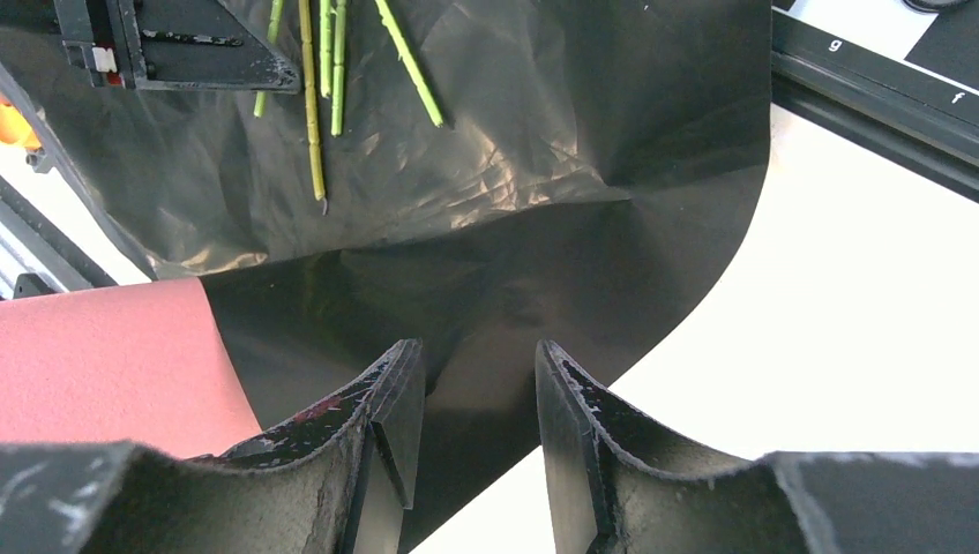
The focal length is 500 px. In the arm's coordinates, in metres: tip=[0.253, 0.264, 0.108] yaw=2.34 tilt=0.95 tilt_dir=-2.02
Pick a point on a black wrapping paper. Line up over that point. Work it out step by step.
Black wrapping paper: at (531, 224)
Spot straight below the gripper: (567, 324)
Error right in the image ≈ -0.013 m
Error up in the image ≈ 0.045 m
Image right, in the arm's axes = (cos(yaw), sin(yaw)) = (cos(2.34), sin(2.34)) = (-0.696, 0.718)
Image up, in the arm's axes = (-sin(yaw), cos(yaw)) = (-0.718, -0.696)
Move = error right × image right + error up × image up = -0.013 × (-0.696, 0.718) + 0.045 × (-0.718, -0.696) = (-0.023, -0.041) m
Goal = tip + move = (0.253, 0.264) + (-0.023, -0.041) = (0.230, 0.223) m
Length of the move = √((-0.023)² + (-0.041)²) = 0.047 m
Lined up before the move (within 0.02 m)? 0.047 ≥ 0.02, so no
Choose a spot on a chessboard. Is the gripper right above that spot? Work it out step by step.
Chessboard: at (875, 62)
Spot straight below the gripper: (567, 324)
Error right in the image ≈ 0.108 m
Error up in the image ≈ 0.086 m
Image right, in the arm's axes = (cos(yaw), sin(yaw)) = (cos(2.34), sin(2.34)) = (-0.696, 0.718)
Image up, in the arm's axes = (-sin(yaw), cos(yaw)) = (-0.718, -0.696)
Move = error right × image right + error up × image up = 0.108 × (-0.696, 0.718) + 0.086 × (-0.718, -0.696) = (-0.137, 0.018) m
Goal = tip + move = (0.253, 0.264) + (-0.137, 0.018) = (0.116, 0.282) m
Length of the move = √((-0.137)² + 0.018²) = 0.138 m
Lined up (within 0.02 m)? 0.138 ≥ 0.02, so no
